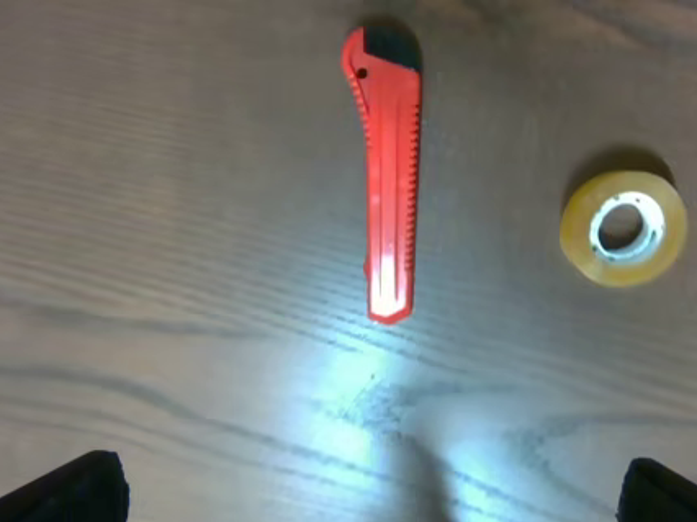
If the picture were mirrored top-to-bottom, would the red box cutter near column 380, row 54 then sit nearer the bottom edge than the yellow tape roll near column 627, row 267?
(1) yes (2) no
(1) yes
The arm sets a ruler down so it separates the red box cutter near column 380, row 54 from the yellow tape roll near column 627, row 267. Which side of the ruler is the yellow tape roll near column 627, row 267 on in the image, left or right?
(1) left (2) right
(2) right
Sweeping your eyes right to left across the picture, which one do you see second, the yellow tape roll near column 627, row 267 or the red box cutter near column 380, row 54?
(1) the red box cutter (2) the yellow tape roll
(1) the red box cutter
